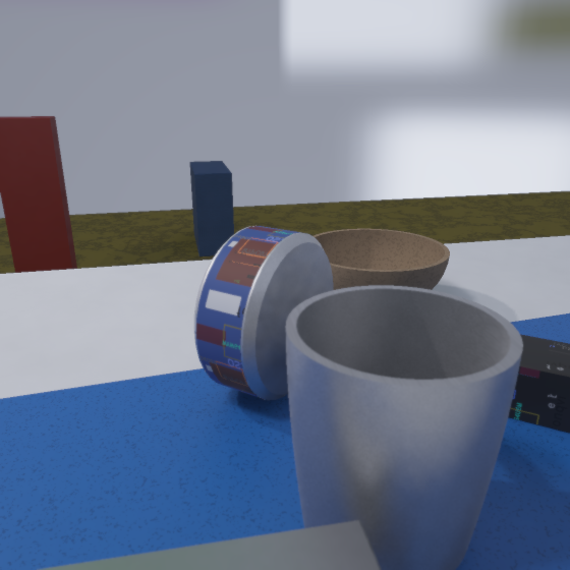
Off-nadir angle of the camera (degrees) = 69 degrees
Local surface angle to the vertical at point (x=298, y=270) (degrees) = 0 degrees
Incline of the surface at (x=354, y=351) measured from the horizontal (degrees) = 86 degrees
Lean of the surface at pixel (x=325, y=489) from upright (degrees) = 5 degrees
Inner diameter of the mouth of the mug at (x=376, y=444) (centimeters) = 6.7 centimeters
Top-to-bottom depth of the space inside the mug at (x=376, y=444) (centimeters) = 7.4 centimeters
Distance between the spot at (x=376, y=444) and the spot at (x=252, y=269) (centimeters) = 11.0 centimeters
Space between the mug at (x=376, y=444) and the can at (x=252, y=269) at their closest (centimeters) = 2.1 centimeters
